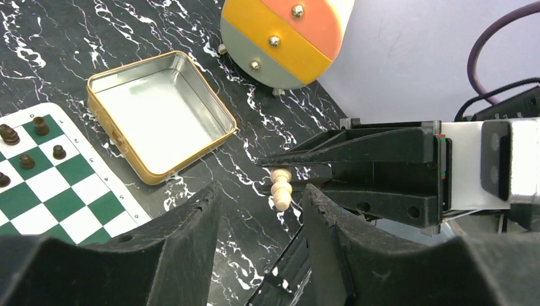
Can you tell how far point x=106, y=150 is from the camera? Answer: ~42.9 centimetres
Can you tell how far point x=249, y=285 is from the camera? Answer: ~46.4 centimetres
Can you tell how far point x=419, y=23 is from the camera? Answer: ~58.4 centimetres
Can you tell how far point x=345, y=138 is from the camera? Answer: ~23.6 centimetres
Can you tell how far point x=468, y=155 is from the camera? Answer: ~17.4 centimetres
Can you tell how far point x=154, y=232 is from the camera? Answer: ~8.0 centimetres
